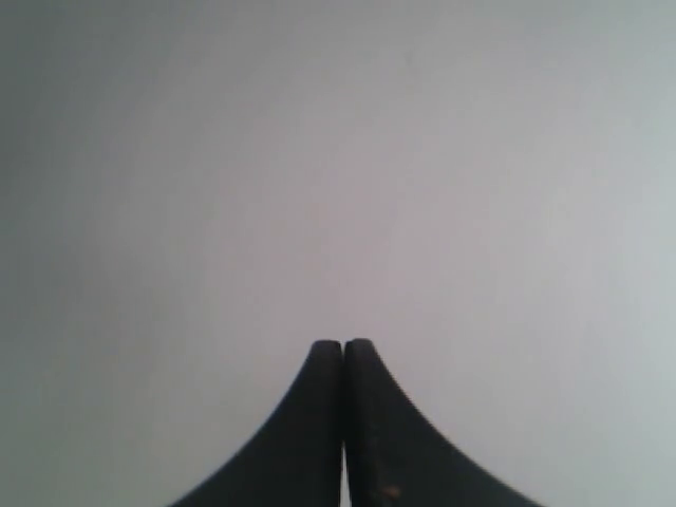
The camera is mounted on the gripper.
The range from the camera to the spot at pixel (470, 482) is 6.5 cm.
The range from the camera to the spot at pixel (398, 415) is 8.4 cm.
The range from the camera to the spot at pixel (310, 415) is 8.4 cm.
The range from the camera to the spot at pixel (308, 394) is 9.0 cm.
The spot at pixel (308, 394) and the spot at pixel (310, 415) are 0.7 cm apart.
distance from the spot at pixel (398, 415) to the spot at pixel (470, 482) is roughly 2.0 cm
